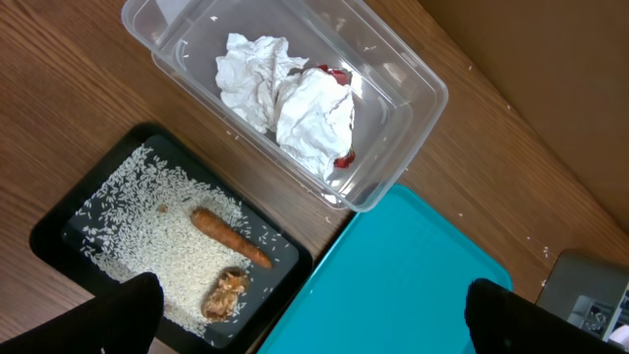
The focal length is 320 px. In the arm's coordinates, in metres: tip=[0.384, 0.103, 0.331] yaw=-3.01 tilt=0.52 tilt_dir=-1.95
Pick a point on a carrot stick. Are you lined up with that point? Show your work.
Carrot stick: pixel (208, 222)
Where the gripper would land: (245, 201)
Offset right in the picture: about -0.043 m
Offset up in the picture: about -0.023 m
Picture right, in the arm's axes = (cos(yaw), sin(yaw)) = (cos(-3.01), sin(-3.01)) = (-0.991, -0.131)
Picture up, in the arm's axes = (-sin(yaw), cos(yaw)) = (0.131, -0.991)
Move = offset right * picture right + offset up * picture up = -0.043 * (-0.991, -0.131) + (-0.023) * (0.131, -0.991) = (0.040, 0.028) m
New position = tip + move = (0.384, 0.103) + (0.040, 0.028) = (0.424, 0.131) m
Length of the move = sqrt(0.040^2 + 0.028^2) = 0.049 m
Lined up (within 0.02 m)? 0.049 >= 0.02, so no
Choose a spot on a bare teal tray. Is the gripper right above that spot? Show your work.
Bare teal tray: pixel (378, 304)
Where the gripper would land: (245, 201)
Offset right in the picture: about 0.193 m
Offset up in the picture: about -0.153 m
Picture right, in the arm's axes = (cos(yaw), sin(yaw)) = (cos(-3.01), sin(-3.01)) = (-0.991, -0.131)
Picture up, in the arm's axes = (-sin(yaw), cos(yaw)) = (0.131, -0.991)
Move = offset right * picture right + offset up * picture up = 0.193 * (-0.991, -0.131) + (-0.153) * (0.131, -0.991) = (-0.211, 0.126) m
New position = tip + move = (0.384, 0.103) + (-0.211, 0.126) = (0.173, 0.229) m
Length of the move = sqrt((-0.211)^2 + 0.126^2) = 0.246 m
Lined up (within 0.02 m)? 0.246 >= 0.02, so no
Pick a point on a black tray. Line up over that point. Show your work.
Black tray: pixel (55, 235)
Where the gripper would land: (245, 201)
Offset right in the picture: about -0.213 m
Offset up in the picture: about -0.036 m
Picture right, in the arm's axes = (cos(yaw), sin(yaw)) = (cos(-3.01), sin(-3.01)) = (-0.991, -0.131)
Picture up, in the arm's axes = (-sin(yaw), cos(yaw)) = (0.131, -0.991)
Move = offset right * picture right + offset up * picture up = -0.213 * (-0.991, -0.131) + (-0.036) * (0.131, -0.991) = (0.206, 0.064) m
New position = tip + move = (0.384, 0.103) + (0.206, 0.064) = (0.590, 0.167) m
Length of the move = sqrt(0.206^2 + 0.064^2) = 0.216 m
Lined up before moving (within 0.02 m)? 0.216 >= 0.02, so no
